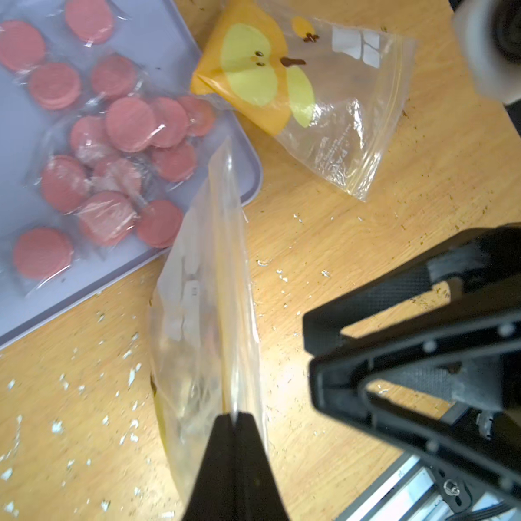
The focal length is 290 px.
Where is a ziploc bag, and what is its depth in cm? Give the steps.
Pixel: (315, 78)
Edge pixels: (207, 44), (396, 124)
Apparent span = sqrt((396 - 207)**2 + (124 - 44)**2) = 205 px
Physical span ~ 19.7 cm
Distance from the camera = focal length * physical span / apparent span = 290 * 19.7 / 205 = 27.9 cm
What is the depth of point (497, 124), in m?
0.39
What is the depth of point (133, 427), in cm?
27.3
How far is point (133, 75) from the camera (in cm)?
26.5
